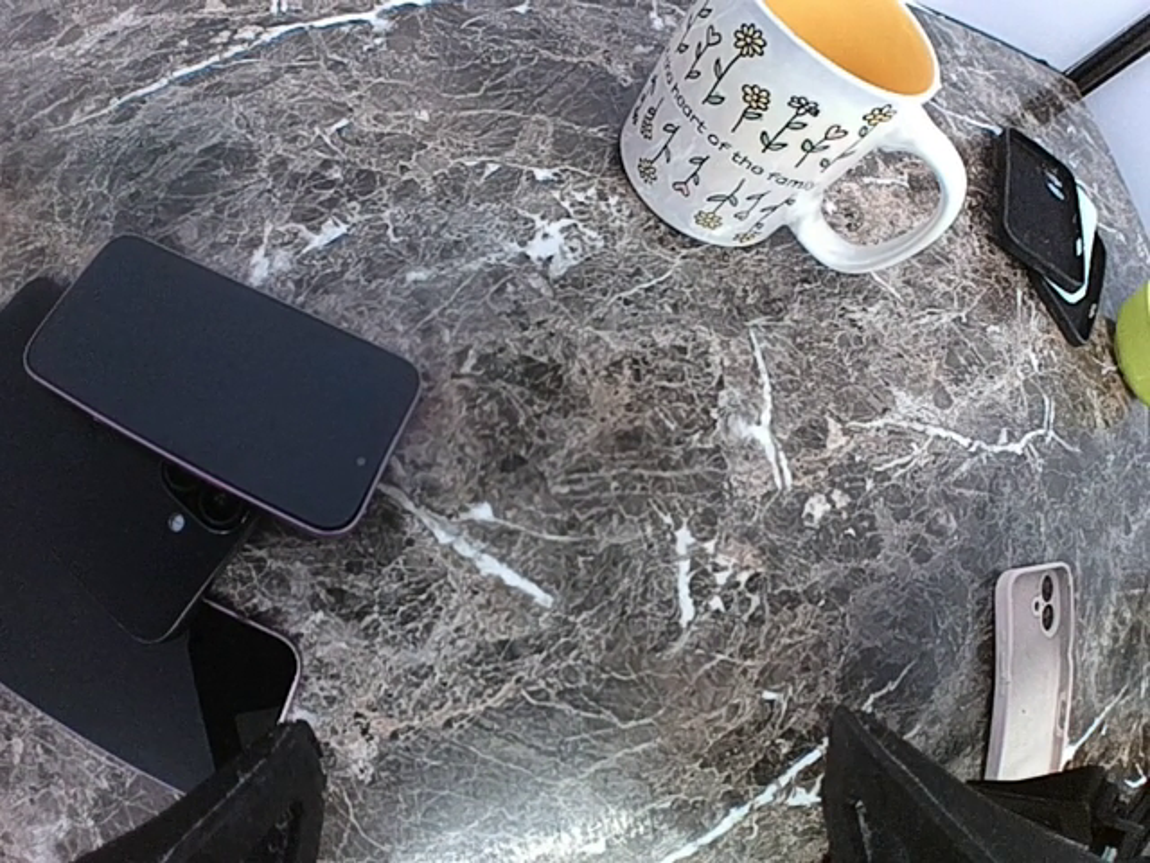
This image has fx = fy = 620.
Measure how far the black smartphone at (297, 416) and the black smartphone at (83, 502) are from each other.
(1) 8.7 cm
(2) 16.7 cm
1
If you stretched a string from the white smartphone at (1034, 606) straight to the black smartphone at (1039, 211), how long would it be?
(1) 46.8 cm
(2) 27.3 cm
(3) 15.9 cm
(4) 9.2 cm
2
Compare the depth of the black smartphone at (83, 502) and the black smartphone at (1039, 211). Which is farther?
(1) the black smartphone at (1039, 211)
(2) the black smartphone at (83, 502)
1
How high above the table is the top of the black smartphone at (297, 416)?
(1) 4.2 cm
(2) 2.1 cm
2
